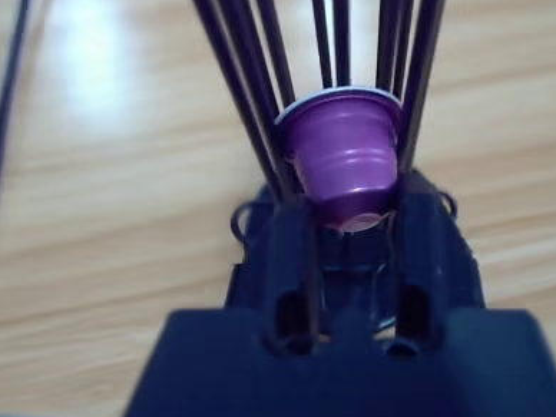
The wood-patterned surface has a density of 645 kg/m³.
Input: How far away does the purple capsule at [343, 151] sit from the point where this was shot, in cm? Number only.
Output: 9.9
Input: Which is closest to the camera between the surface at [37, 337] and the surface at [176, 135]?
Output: surface at [37, 337]
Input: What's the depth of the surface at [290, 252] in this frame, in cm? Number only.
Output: 8.1
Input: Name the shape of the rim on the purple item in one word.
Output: Round
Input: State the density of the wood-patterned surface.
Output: 645 kg/m³
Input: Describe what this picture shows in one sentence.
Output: A purple coffee capsule is held between the thin dark rods of a gripper above a light wood-patterned surface.
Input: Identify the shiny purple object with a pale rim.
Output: A coffee capsule
